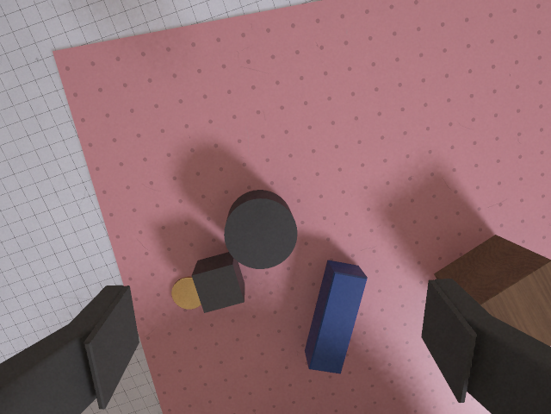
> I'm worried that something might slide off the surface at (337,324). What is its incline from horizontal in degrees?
around 0°
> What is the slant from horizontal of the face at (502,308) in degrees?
around 0°
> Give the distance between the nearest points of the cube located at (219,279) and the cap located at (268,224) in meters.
around 0.004 m
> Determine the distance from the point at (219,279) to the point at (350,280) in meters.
around 0.077 m
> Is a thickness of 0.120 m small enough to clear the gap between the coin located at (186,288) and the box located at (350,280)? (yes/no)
no
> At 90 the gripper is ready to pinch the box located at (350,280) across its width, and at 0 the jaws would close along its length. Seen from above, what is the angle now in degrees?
around 77°
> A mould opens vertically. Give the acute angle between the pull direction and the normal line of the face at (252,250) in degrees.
around 0°
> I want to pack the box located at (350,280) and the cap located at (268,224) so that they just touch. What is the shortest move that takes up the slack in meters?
around 0.030 m
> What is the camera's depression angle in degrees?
around 77°
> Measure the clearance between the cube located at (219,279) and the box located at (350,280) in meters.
around 0.048 m
